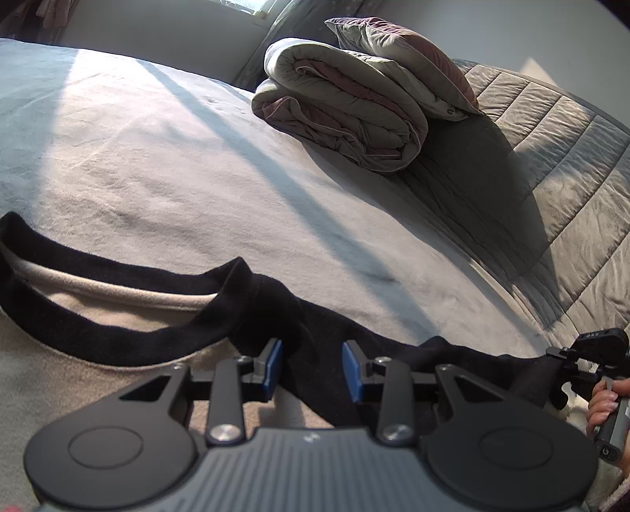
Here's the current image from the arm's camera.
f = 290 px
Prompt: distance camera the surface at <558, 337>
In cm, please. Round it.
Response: 42

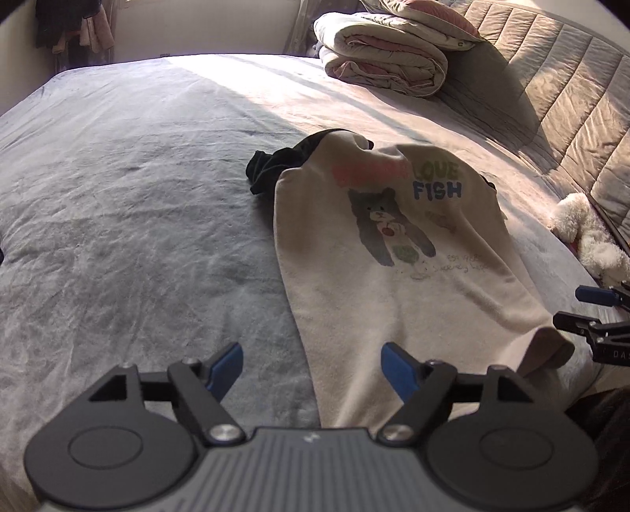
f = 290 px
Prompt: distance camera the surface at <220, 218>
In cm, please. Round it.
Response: 31

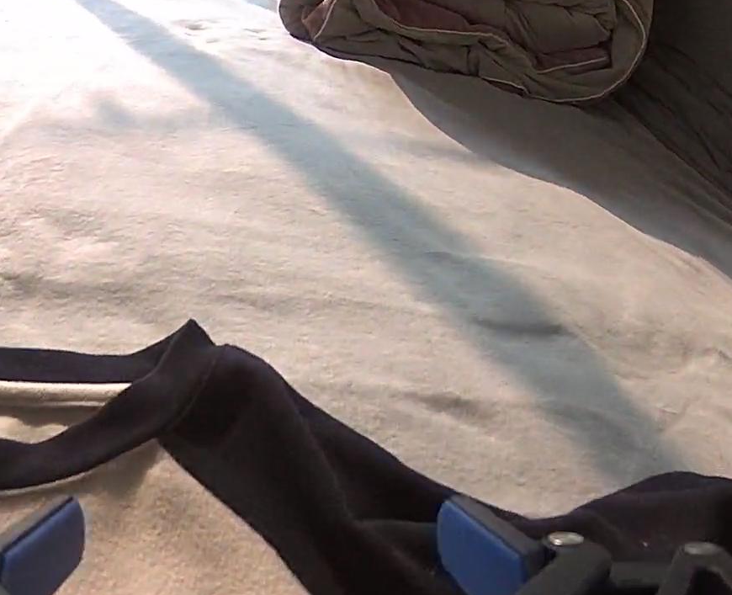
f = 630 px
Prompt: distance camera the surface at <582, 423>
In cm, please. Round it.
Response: 27

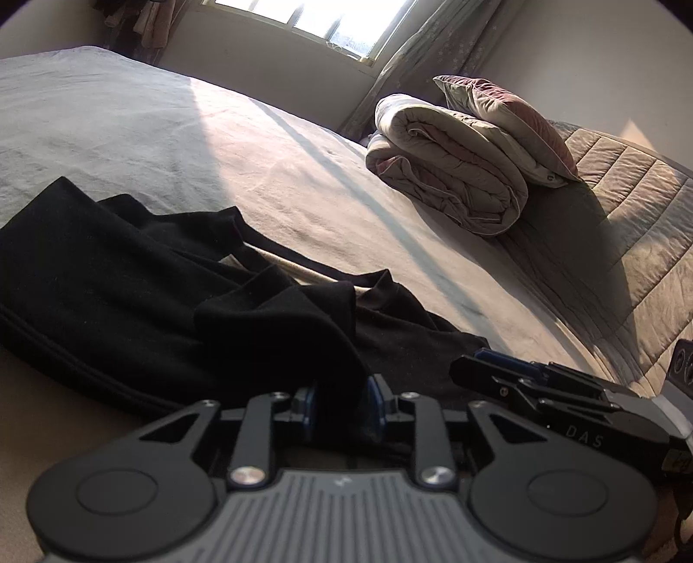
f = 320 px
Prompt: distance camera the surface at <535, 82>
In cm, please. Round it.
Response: 134

